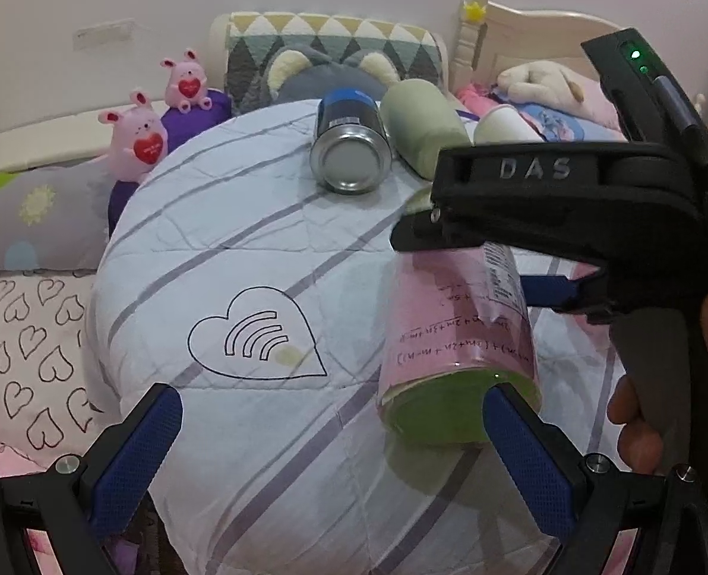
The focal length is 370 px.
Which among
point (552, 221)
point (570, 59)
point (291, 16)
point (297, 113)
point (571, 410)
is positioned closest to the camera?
point (552, 221)

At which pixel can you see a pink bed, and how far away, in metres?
[600, 107], 1.055 metres

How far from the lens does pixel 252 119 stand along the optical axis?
0.379m

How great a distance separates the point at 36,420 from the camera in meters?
0.449

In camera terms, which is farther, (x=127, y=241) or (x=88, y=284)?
(x=88, y=284)

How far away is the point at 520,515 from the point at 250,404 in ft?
0.444

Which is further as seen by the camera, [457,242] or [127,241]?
[127,241]

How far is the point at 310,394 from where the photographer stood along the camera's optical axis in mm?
164

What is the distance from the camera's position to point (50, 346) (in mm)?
558

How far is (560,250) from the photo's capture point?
101mm

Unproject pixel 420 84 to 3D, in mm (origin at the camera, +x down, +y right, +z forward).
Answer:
(-213, 73, 339)

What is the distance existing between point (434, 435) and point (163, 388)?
4.09 inches

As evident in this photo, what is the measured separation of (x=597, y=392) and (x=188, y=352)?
0.236 meters

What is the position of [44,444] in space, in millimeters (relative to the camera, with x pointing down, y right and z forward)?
(283, -537, 425)

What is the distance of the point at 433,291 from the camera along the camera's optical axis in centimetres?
14.4

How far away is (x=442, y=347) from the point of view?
122mm

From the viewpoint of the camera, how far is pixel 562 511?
60mm

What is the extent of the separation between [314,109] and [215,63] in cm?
69.2
